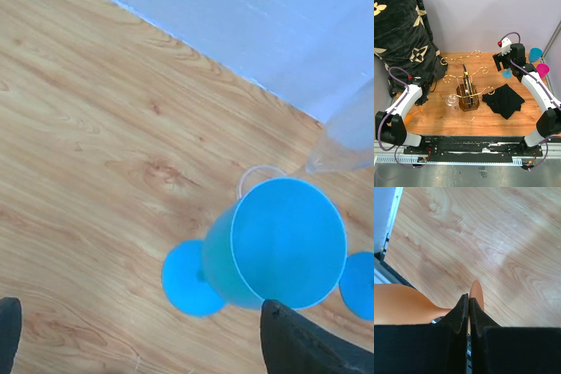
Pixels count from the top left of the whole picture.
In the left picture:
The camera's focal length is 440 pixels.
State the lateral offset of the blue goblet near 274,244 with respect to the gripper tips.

Estimate: 3.9 in to the right.

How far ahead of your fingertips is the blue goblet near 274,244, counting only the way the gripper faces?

Looks like 5.9 in.

